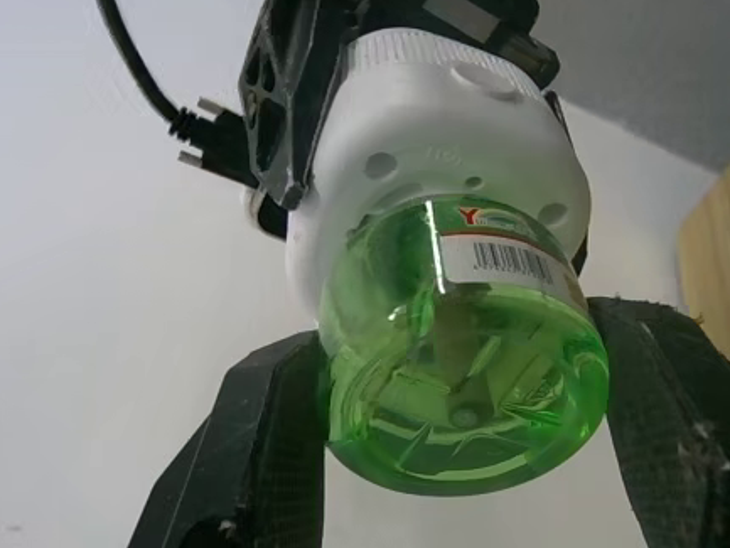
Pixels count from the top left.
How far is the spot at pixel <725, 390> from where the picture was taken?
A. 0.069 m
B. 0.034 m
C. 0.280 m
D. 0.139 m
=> A. 0.069 m
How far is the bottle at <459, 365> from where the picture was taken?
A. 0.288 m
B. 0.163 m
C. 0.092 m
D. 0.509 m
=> C. 0.092 m
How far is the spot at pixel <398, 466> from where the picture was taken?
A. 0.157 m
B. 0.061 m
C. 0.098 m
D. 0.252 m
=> C. 0.098 m
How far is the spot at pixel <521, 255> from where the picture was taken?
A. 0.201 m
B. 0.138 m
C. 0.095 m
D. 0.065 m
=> C. 0.095 m
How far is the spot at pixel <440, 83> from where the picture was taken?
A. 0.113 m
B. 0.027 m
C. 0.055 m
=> A. 0.113 m
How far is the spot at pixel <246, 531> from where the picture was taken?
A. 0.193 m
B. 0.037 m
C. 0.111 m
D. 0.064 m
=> D. 0.064 m
